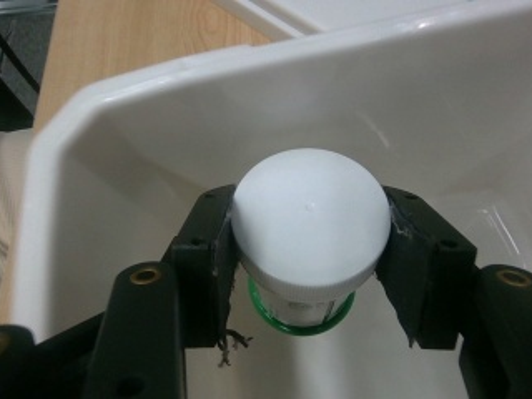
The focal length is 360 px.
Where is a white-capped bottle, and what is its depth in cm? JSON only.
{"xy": [305, 223], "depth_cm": 8.0}
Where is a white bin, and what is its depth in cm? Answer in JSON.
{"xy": [68, 132], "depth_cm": 7.8}
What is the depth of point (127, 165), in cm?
9.5
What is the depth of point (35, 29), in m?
1.067
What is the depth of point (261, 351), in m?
0.179
